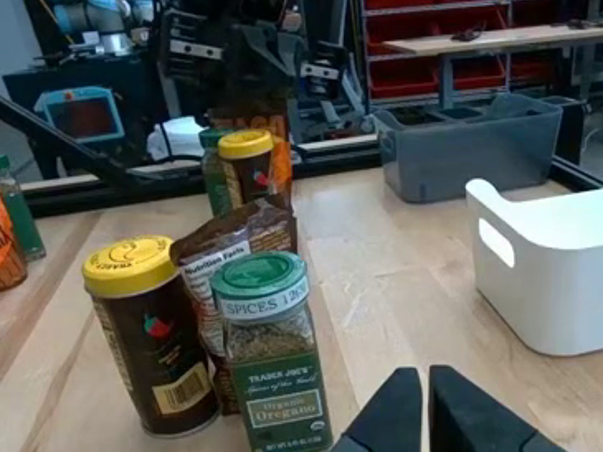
Input: If someone named the wrong side of the green-lidded jar near column 270, row 360 for the yellow-lidded jar near column 149, row 334 from the camera's view, which side would the error say: left or right?
Output: right
Input: To touch the yellow-lidded jar near column 149, row 334 and then the green-lidded jar near column 270, row 360, should the gripper travel to the left or right?
Output: right
